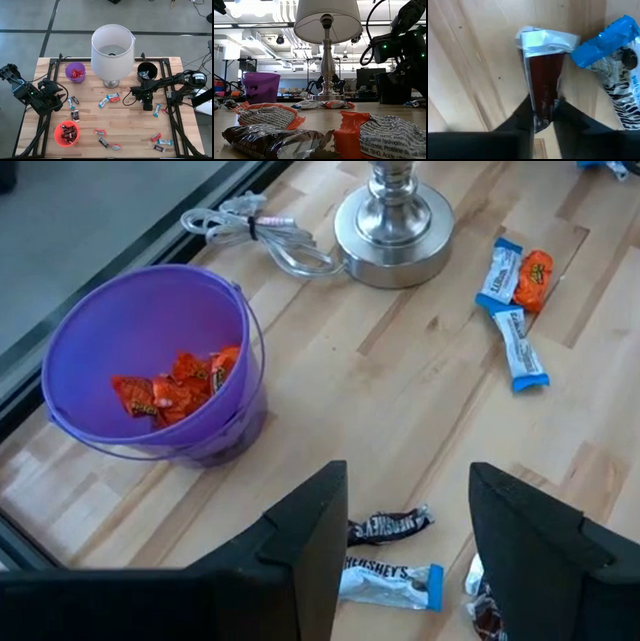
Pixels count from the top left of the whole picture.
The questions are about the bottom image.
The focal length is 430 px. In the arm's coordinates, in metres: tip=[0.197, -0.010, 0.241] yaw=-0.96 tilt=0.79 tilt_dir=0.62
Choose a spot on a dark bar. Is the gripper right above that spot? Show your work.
Dark bar: at (388, 524)
Spot straight below the gripper: (389, 565)
Gap right in the picture ≈ 0.000 m
Gap up in the picture ≈ 0.030 m
Picture right, in the arm's axes = (cos(yaw), sin(yaw)) = (cos(-0.96), sin(-0.96)) = (0.574, -0.819)
Picture up, in the arm's axes = (-sin(yaw), cos(yaw)) = (0.819, 0.574)
Move = gap right × picture right + gap up × picture up = 0.000 × (0.574, -0.819) + 0.030 × (0.819, 0.574) = (0.025, 0.017) m
Goal = tip + move = (0.197, -0.010) + (0.025, 0.017) = (0.222, 0.007) m
Distance to move = √(0.025² + 0.017²) = 0.030 m
Lined up (within 0.02 m)? 0.030 ≥ 0.02, so no
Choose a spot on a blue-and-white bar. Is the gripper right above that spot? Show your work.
Blue-and-white bar: at (391, 585)
Spot straight below the gripper: (389, 565)
Gap right in the picture ≈ 0.002 m
Gap up in the picture ≈ -0.015 m
Picture right, in the arm's axes = (cos(yaw), sin(yaw)) = (cos(-0.96), sin(-0.96)) = (0.574, -0.819)
Picture up, in the arm's axes = (-sin(yaw), cos(yaw)) = (0.819, 0.574)
Move = gap right × picture right + gap up × picture up = 0.002 × (0.574, -0.819) + (-0.015) × (0.819, 0.574) = (-0.011, -0.010) m
Goal = tip + move = (0.197, -0.010) + (-0.011, -0.010) = (0.186, -0.020) m
Distance to move = √((-0.011)² + (-0.010)²) = 0.015 m
Lined up (within 0.02 m)? 0.015 < 0.02, so yes
